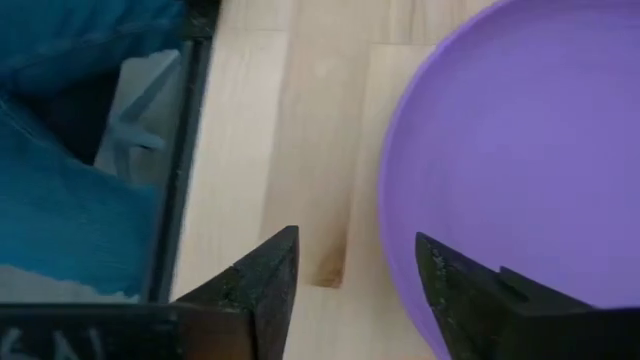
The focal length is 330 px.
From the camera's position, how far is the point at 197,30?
18.7cm

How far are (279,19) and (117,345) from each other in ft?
0.603

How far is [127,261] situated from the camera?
36.6 cm

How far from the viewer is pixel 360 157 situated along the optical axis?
0.553 feet

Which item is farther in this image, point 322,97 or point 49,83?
point 49,83

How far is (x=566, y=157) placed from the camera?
153mm

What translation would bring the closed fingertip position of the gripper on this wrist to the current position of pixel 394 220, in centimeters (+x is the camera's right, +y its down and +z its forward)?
(2.1, -0.2, 3.2)

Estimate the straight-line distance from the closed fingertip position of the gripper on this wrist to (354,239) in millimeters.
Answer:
57

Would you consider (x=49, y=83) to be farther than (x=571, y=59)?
Yes

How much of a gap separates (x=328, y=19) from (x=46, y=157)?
0.418 meters

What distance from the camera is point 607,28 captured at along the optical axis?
0.485 ft

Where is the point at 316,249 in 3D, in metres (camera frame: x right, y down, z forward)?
(-0.002, 0.035, 0.167)

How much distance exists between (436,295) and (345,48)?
13.6 centimetres

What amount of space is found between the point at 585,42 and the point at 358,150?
0.117 m

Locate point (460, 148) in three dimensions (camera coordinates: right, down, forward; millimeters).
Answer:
(69, -17, 162)

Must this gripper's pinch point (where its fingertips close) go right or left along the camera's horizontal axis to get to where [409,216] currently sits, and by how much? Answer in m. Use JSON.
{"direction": "right", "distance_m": 0.030}

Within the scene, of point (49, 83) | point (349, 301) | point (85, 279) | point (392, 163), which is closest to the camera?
point (392, 163)

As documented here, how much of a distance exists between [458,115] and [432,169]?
3.0 centimetres

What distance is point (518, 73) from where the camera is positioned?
15.9 cm

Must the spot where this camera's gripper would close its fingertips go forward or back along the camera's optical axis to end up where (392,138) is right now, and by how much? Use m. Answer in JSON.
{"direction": "forward", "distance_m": 0.029}

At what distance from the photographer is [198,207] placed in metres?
0.179

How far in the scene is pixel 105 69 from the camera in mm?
495

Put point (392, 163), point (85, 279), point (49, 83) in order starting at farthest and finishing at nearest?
1. point (49, 83)
2. point (85, 279)
3. point (392, 163)

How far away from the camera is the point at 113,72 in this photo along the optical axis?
513 millimetres

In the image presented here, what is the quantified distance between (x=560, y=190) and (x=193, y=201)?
0.186m

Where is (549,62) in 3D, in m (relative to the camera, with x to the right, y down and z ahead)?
(0.111, -0.058, 0.157)
